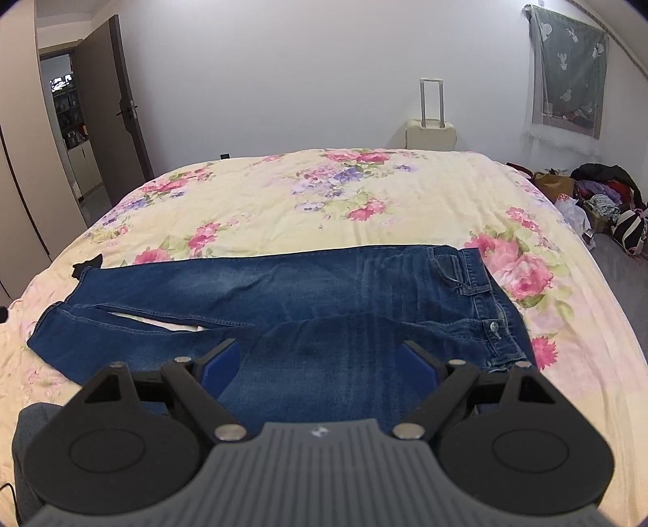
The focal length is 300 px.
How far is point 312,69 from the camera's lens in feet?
6.11

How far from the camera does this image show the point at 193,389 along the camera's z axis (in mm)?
73

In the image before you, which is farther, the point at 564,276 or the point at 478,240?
the point at 478,240

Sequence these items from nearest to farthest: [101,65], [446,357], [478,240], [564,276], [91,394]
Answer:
[91,394], [446,357], [564,276], [478,240], [101,65]

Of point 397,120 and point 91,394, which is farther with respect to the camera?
point 397,120

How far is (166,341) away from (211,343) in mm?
97

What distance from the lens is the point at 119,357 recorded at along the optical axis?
0.46 m

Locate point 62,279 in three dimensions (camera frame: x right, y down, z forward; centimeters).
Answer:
(-81.3, 2.4, 69.7)

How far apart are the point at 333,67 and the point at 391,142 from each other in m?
0.72

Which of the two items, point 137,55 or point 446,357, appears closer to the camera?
point 446,357

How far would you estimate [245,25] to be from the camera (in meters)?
1.68

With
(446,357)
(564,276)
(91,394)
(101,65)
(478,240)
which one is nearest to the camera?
(91,394)

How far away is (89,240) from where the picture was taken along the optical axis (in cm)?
86.6

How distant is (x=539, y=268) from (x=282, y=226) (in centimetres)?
61.7

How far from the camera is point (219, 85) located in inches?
78.78

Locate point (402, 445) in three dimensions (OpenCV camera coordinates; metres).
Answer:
(0.016, 0.034, 0.051)

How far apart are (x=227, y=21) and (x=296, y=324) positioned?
2442mm

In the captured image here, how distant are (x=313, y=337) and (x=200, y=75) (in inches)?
97.55

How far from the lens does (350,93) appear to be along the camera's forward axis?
76.40 inches

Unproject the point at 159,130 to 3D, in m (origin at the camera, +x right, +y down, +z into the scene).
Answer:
(-1.478, -1.296, 2.279)

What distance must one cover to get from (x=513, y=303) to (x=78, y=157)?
5370 millimetres

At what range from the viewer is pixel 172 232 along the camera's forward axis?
0.81 m

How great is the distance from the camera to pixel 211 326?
1.724 feet
